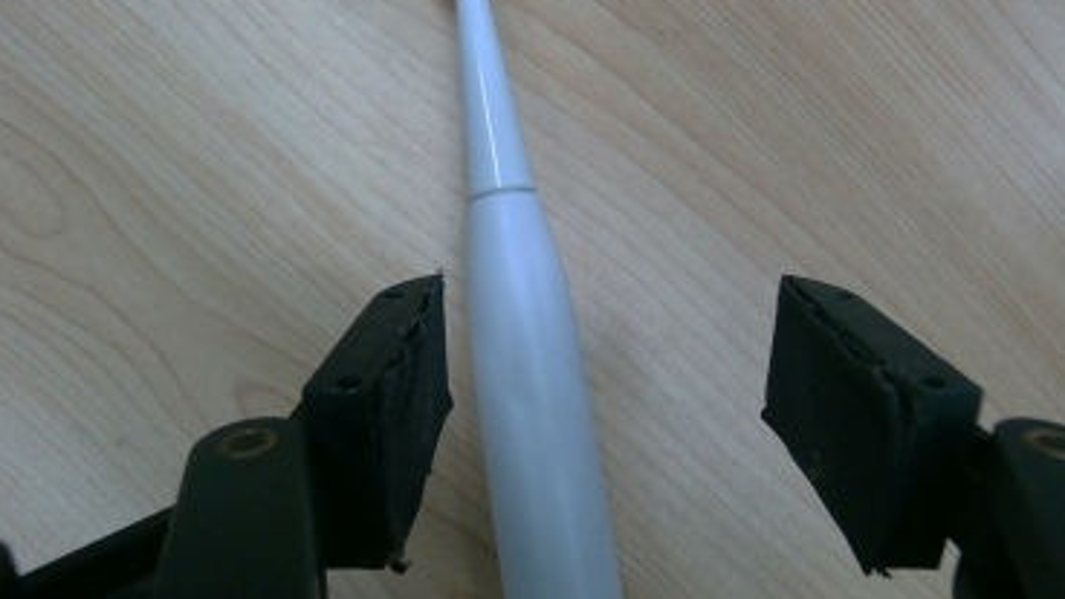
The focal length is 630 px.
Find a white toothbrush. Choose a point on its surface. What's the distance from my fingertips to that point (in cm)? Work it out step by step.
Where the fingertips would meet: at (607, 316), depth ≈ 11.2 cm
White toothbrush: at (525, 354), depth ≈ 12.9 cm
Forward = object depth - fingertip depth = 12.9 - 11.2 = 1.7 cm
Right of the fingertips ≈ -1.5 cm
Down from the fingertips ≈ 0.9 cm
Distance = sqrt(forward^2 + right^2 + down^2) = sqrt(1.7^2 + (-1.5)^2 + 0.9^2) = 2.4 cm
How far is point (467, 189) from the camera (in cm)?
14.0
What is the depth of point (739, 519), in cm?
15.4
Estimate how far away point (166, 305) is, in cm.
14.1
